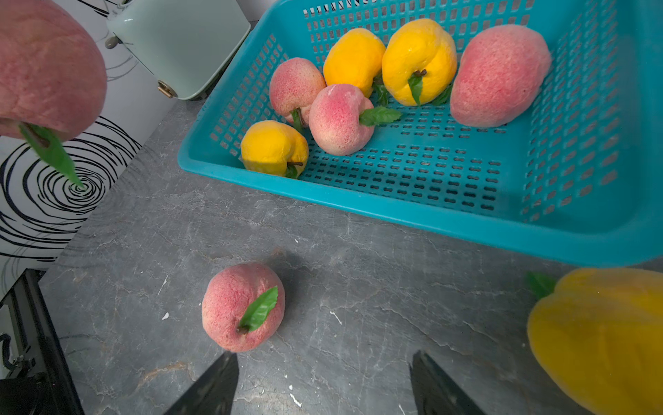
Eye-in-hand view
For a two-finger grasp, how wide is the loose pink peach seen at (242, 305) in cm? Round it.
Approx. 7 centimetres
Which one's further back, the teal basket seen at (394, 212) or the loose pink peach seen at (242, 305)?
The loose pink peach
